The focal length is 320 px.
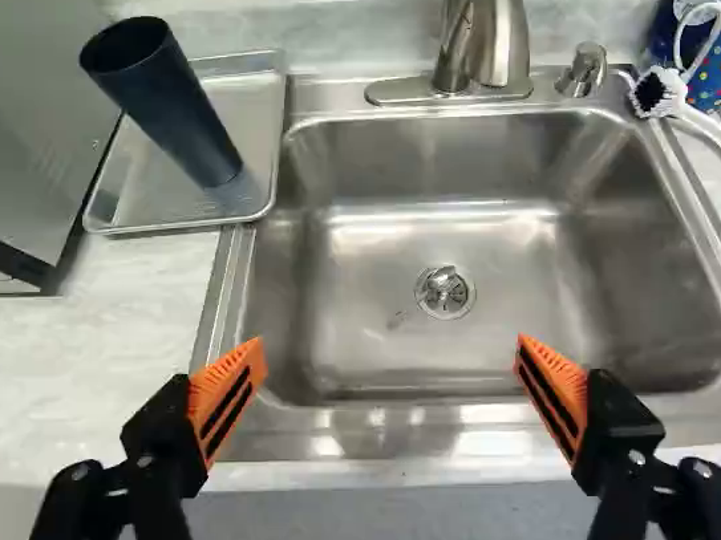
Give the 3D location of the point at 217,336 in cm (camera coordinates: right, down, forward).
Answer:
(-15.6, 7.3, 36.1)

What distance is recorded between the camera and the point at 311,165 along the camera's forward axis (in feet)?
1.766

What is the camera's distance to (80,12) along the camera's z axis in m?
0.413

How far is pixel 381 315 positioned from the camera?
0.569m

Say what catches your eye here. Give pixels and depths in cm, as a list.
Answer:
- pale marbled counter (28, 378): 36.3 cm
- grey rectangular tray (248, 113): 50.3 cm
- stainless-steel sink (360, 183): 59.6 cm

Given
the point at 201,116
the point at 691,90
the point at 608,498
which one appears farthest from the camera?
the point at 691,90

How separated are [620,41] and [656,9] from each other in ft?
0.184

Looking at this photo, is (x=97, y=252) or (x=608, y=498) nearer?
(x=608, y=498)

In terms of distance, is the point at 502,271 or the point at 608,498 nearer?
the point at 608,498

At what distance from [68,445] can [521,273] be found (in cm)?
65.8

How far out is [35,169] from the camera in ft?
1.186

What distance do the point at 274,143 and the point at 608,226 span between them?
0.543 metres

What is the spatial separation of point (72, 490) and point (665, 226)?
0.579 meters

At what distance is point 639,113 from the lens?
0.423m

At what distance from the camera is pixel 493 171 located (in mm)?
558

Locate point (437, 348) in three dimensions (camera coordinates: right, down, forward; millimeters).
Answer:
(132, 134, 532)

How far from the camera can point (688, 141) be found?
406 mm

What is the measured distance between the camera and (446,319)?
55.5cm
